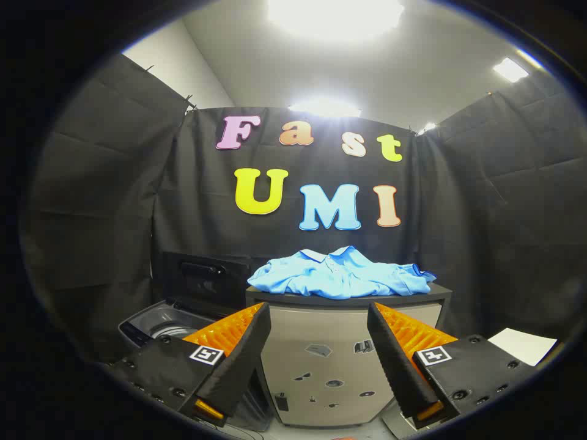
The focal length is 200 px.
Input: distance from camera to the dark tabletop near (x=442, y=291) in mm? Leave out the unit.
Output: 275
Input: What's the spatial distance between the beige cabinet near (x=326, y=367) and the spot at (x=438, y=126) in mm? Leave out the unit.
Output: 1693
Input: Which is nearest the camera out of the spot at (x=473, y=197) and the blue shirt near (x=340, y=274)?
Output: blue shirt near (x=340, y=274)
